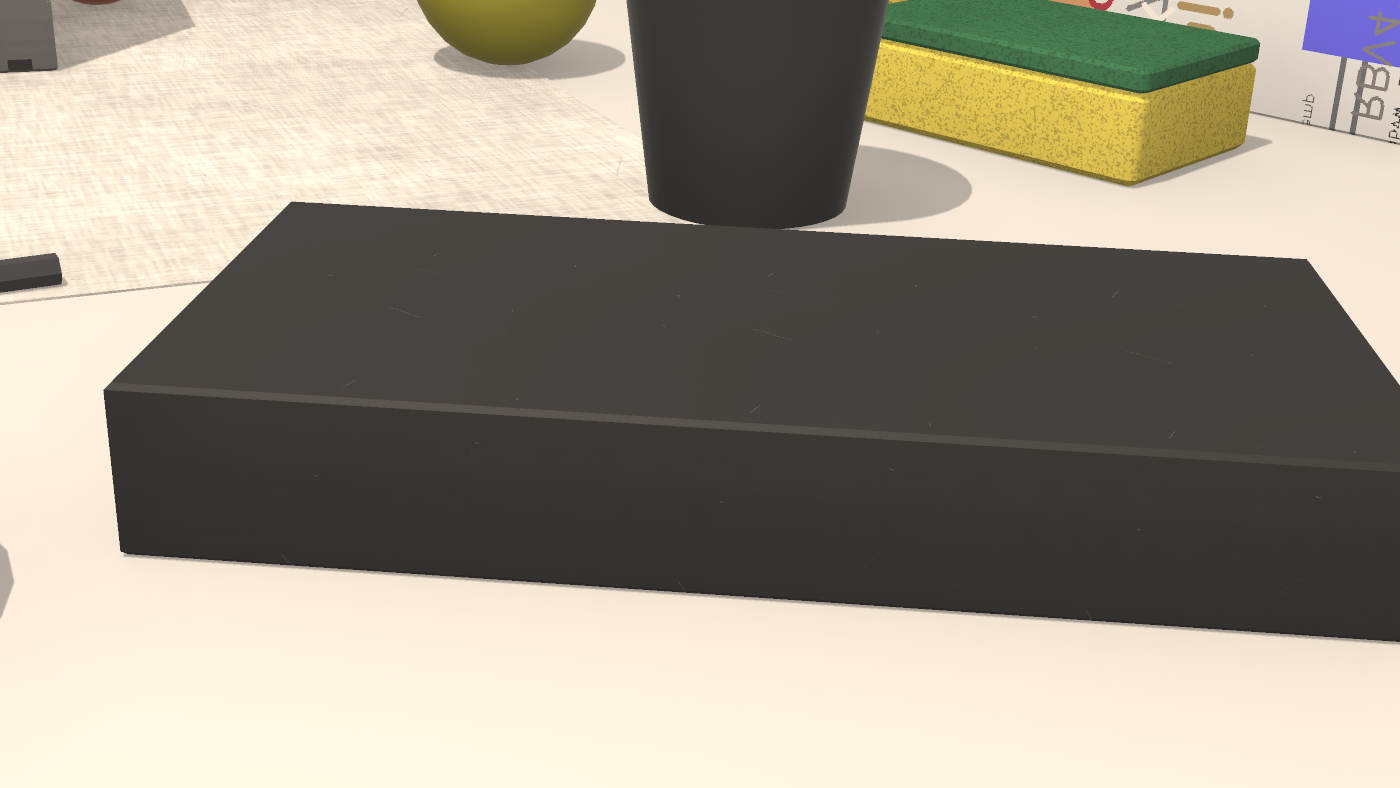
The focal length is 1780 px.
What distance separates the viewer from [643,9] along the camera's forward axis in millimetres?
389

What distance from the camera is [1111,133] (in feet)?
1.449

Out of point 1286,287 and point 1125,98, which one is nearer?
point 1286,287

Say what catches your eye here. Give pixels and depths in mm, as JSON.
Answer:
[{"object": "sponge", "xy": [1063, 85], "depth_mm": 448}]

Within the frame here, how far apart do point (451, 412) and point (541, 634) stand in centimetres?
3.2

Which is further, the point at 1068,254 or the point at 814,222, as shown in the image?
the point at 814,222

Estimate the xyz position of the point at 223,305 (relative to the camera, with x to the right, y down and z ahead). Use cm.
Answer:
(-7.3, -1.4, 27.2)

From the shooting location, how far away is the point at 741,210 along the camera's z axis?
0.398m

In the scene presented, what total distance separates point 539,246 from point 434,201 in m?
0.116

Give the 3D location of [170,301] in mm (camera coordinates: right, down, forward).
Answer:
(-103, -18, 348)

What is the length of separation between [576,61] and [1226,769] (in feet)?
1.258

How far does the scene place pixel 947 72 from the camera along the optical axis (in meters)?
0.471

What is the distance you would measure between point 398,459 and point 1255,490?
115 millimetres

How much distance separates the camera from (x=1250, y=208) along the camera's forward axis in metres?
0.431

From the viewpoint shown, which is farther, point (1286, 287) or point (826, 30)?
point (826, 30)

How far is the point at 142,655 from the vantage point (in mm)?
229

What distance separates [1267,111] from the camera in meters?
0.516

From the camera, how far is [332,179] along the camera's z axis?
425mm
